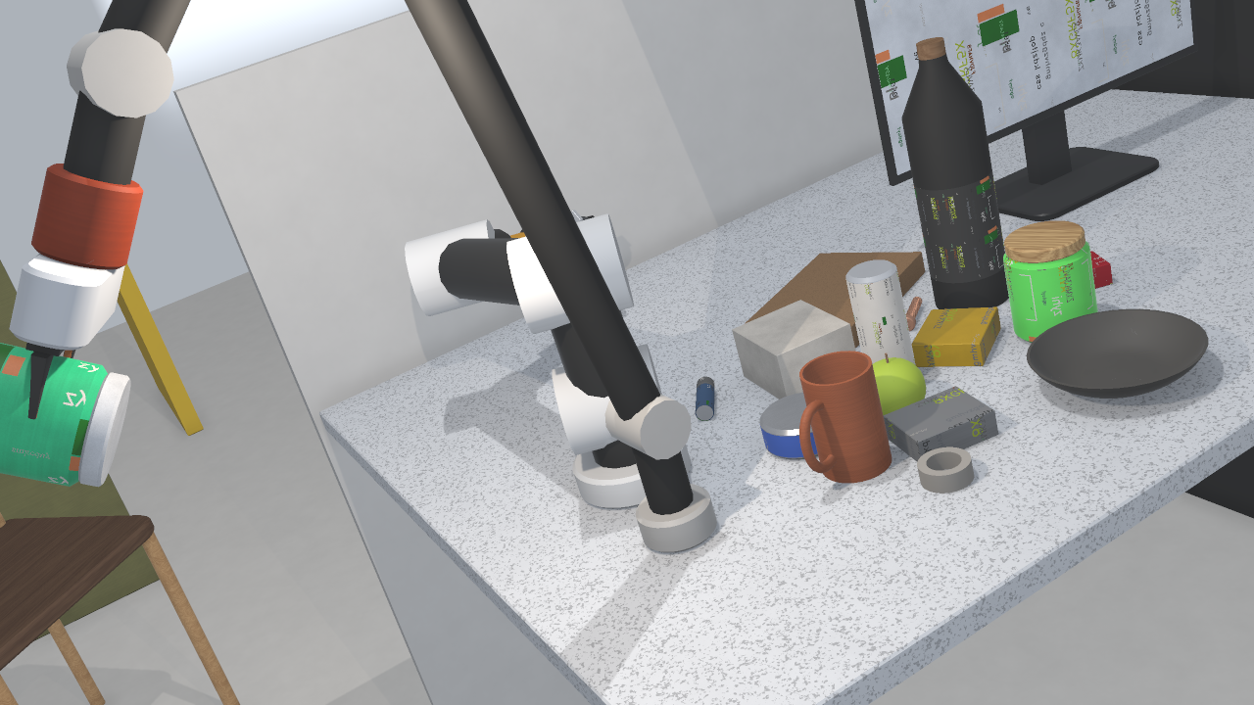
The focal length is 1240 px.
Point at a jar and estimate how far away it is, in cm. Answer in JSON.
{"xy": [62, 420], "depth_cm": 82.0}
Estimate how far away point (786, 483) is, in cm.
121.0
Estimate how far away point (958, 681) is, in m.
2.003
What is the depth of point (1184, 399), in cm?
115.4
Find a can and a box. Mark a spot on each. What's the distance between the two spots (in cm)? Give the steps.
Can: at (879, 310), depth ≈ 127.6 cm
Box: at (956, 337), depth ≈ 132.9 cm
Gap across the image ≈ 9.8 cm
Depth gap = 132.9 − 127.6 = 5.3 cm
Straight-line distance = √(gap across the image² + depth gap²) = √(9.8² + 5.3²) = 11.1 cm
